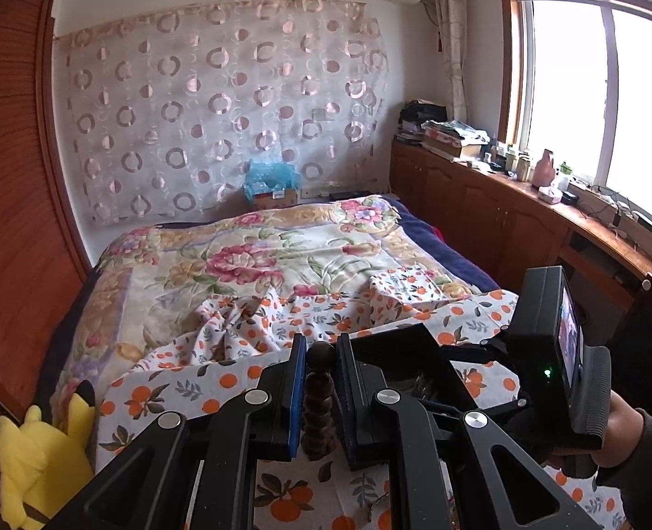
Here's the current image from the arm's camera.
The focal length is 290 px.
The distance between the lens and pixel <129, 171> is one hundred fifty centimetres.
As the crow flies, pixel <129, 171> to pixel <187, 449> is two hundred four centimetres.
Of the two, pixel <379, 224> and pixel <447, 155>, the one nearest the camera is pixel <379, 224>.
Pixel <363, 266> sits one hundred one centimetres from the camera.
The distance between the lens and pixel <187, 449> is six centimetres.
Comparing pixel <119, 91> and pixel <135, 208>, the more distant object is pixel <135, 208>.
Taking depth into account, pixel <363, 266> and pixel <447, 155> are one hundred fourteen centimetres apart.
